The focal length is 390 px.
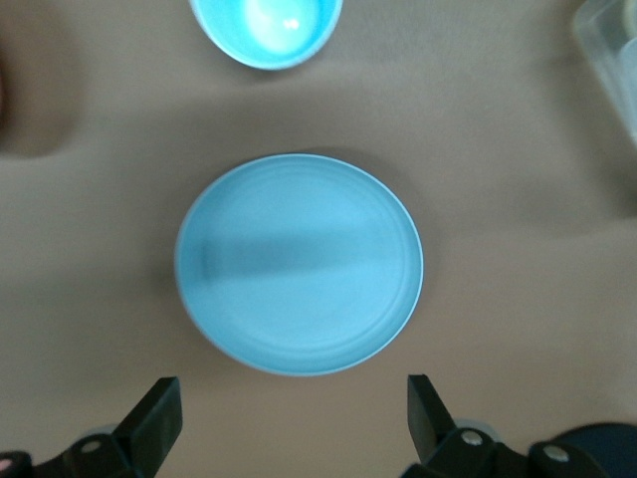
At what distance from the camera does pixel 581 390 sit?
381 mm

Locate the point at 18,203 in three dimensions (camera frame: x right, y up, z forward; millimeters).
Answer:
(-249, 30, 314)

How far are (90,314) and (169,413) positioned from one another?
267 millimetres

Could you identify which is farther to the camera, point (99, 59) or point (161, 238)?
point (161, 238)

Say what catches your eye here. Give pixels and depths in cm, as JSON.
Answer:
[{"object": "whole blue plate", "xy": [298, 262], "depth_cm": 33.1}]

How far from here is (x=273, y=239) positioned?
0.324 m

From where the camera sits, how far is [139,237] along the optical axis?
32.4 centimetres

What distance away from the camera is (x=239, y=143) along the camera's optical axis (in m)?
0.296

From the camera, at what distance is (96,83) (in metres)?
0.280

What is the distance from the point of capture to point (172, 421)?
14.0cm

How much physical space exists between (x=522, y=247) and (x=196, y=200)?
0.274m

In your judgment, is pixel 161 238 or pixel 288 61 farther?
pixel 161 238

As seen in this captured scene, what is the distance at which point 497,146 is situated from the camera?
0.965 ft

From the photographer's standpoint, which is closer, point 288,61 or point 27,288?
point 288,61

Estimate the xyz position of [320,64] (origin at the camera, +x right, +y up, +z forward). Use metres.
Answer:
(0.000, 0.126, 0.274)

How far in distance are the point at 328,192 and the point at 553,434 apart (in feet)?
1.163

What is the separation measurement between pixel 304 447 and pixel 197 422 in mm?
116

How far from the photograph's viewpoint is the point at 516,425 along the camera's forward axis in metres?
0.398
